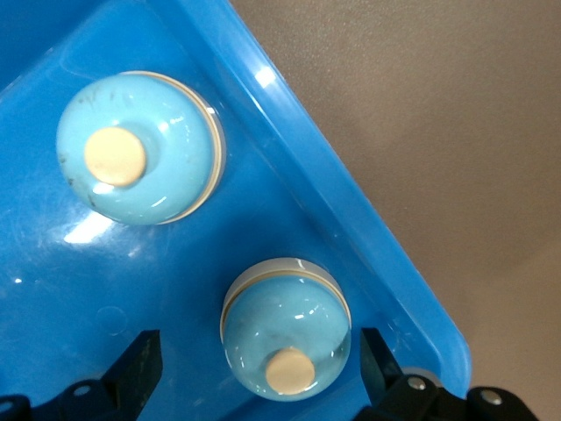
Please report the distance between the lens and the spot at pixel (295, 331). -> Approx. 13.6 centimeters
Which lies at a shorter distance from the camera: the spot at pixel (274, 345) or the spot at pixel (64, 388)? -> The spot at pixel (274, 345)
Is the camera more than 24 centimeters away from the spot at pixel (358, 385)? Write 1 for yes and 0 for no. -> 0
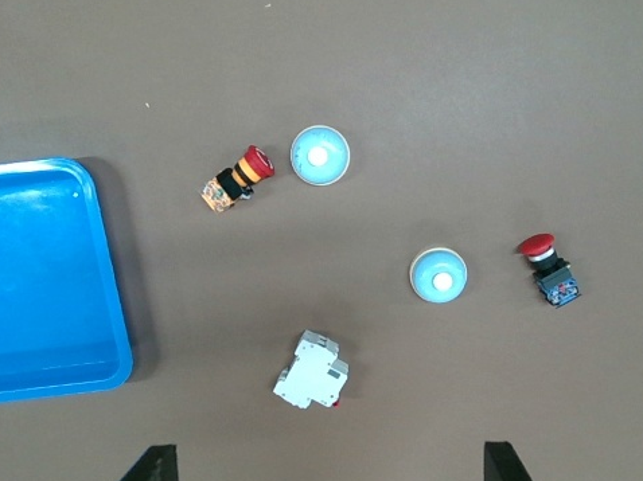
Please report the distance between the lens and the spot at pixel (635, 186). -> Approx. 55.0 centimeters
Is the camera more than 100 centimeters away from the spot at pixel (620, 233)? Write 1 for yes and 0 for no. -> 0
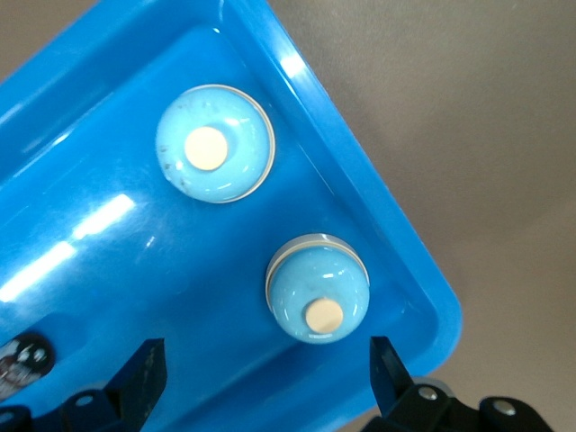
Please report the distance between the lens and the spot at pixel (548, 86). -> Approx. 20.2 centimeters
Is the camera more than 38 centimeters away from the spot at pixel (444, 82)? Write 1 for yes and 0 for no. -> 0
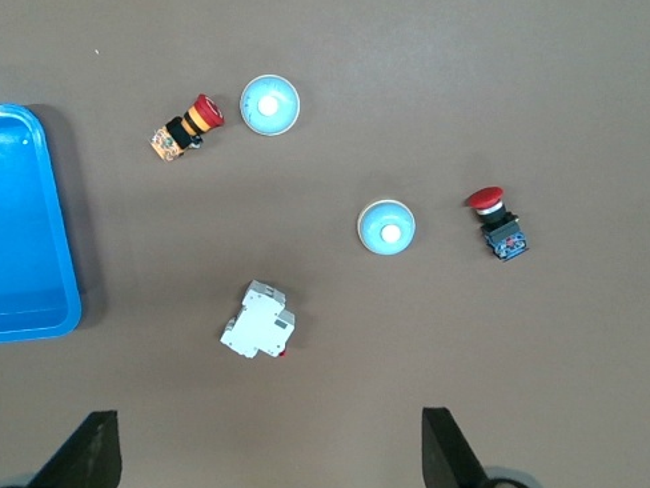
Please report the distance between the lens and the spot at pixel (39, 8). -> Approx. 52.3 centimeters
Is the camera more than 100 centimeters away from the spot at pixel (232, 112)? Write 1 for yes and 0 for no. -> 0
